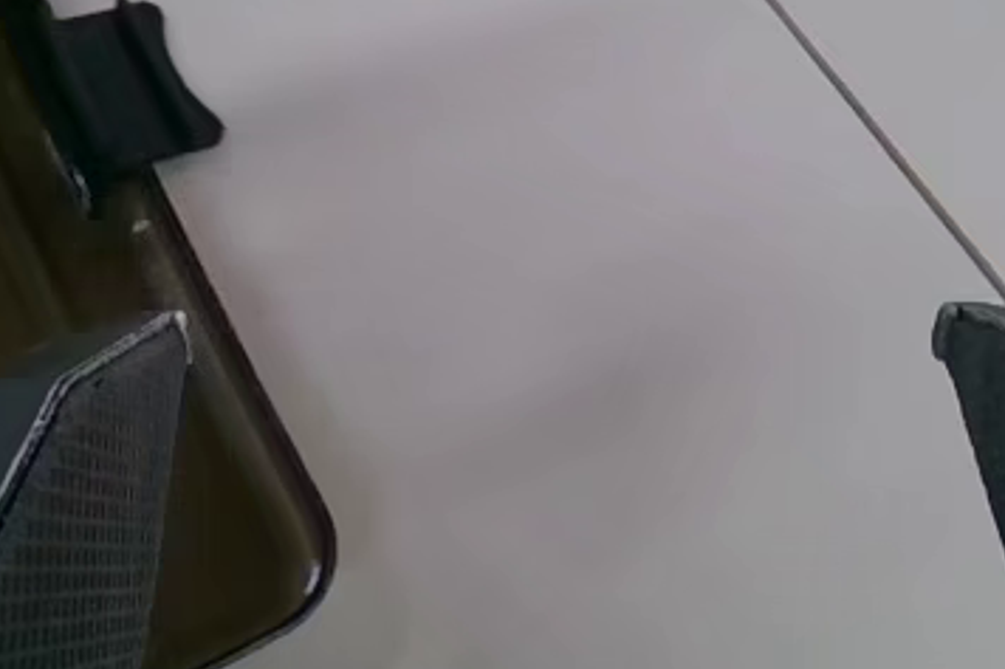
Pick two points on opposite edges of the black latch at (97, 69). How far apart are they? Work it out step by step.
Real size ≈ 2.6 cm
Opposite edges: (37, 102), (161, 35)
Size in pixels = √((161 − 37)² + (102 − 35)²) = 141 px
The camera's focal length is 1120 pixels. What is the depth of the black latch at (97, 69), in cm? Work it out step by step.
Distance = focal length × real size / size in pixels = 1120 × 2.6 / 141 = 20.7 cm
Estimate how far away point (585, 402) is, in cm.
19.9
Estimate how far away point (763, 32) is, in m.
0.266
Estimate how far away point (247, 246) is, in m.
0.199
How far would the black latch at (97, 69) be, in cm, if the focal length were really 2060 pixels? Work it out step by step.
Distance = focal length × real size / size in pixels = 2060 × 2.6 / 141 = 38.0 cm
